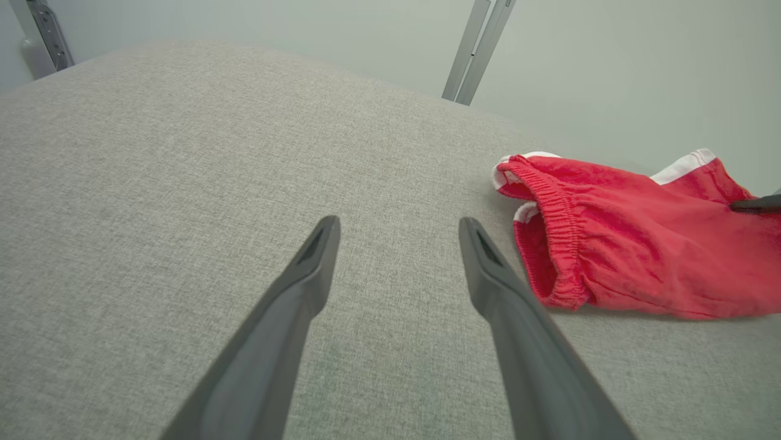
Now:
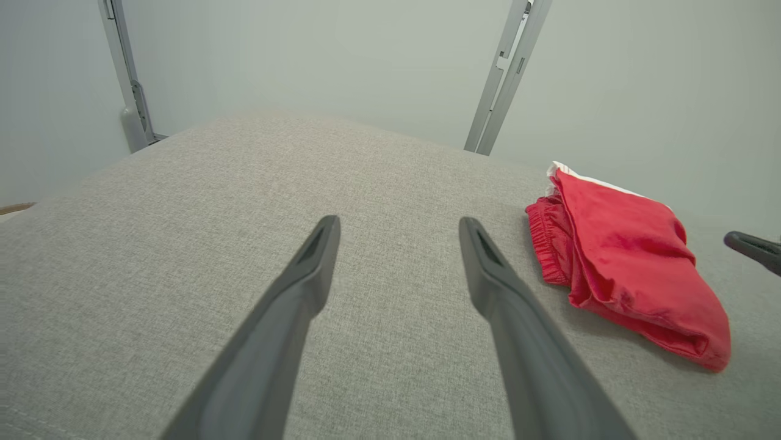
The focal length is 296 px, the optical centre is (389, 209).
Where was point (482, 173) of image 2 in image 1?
[458, 127]
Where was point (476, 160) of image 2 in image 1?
[451, 110]
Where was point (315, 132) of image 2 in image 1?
[245, 68]
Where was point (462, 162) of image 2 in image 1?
[433, 112]
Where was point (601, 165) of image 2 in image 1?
[587, 121]
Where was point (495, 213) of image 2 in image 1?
[470, 180]
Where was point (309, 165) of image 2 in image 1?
[225, 112]
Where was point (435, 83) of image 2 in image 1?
[409, 14]
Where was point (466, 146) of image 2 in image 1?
[444, 94]
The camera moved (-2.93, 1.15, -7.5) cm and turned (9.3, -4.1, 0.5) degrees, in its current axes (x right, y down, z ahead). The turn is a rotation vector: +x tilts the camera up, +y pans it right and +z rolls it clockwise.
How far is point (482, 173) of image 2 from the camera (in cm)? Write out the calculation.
In image 1: (458, 127)
Lens distortion: small
Corrected for the turn = (458, 127) rotated by (-9.3, 4.1, -0.5) degrees = (478, 175)
Shift in x = 478 - 482 = -4 px, too small to triangulate
Estimated depth: about 42.1 cm
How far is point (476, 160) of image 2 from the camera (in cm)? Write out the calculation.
In image 1: (451, 110)
Lens distortion: small
Corrected for the turn = (451, 110) rotated by (-9.3, 4.1, -0.5) degrees = (470, 159)
Shift in x = 470 - 476 = -6 px, too small to triangulate
Estimated depth: about 46.2 cm
